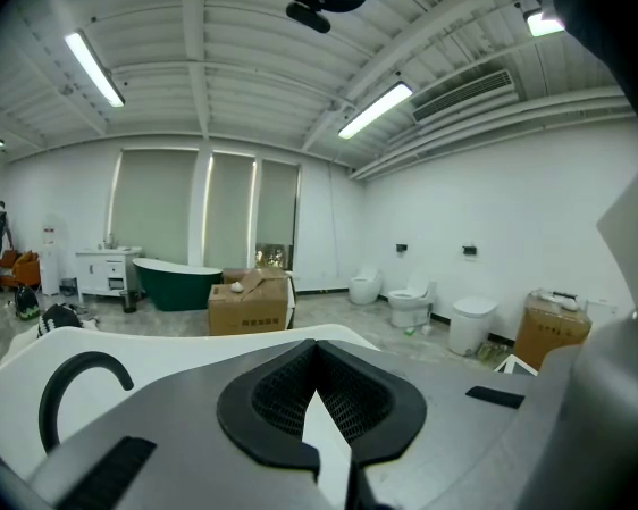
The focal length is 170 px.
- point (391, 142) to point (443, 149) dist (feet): 2.8
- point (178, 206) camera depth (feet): 7.5
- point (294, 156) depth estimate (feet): 10.3
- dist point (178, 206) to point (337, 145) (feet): 9.8
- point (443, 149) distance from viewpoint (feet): 6.5
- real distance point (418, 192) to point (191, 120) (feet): 11.7
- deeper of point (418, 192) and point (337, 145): point (337, 145)
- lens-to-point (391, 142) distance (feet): 8.0
